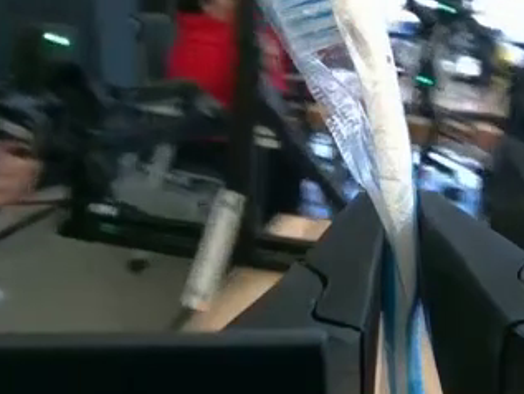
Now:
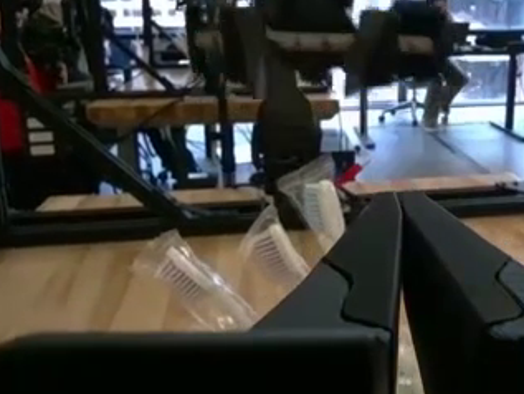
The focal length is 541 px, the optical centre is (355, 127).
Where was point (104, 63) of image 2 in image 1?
hidden
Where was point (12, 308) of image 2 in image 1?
hidden
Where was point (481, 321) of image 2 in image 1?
on the gripper
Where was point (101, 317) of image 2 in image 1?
hidden
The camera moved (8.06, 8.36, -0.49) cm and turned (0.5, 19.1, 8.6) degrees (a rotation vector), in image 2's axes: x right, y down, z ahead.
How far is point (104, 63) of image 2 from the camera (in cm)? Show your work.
Same point in image 1: hidden, so can't triangulate
Estimated depth ~ 176.2 cm
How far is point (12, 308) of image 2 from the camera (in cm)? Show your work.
Same point in image 1: hidden, so can't triangulate
Estimated depth ~ 51.5 cm
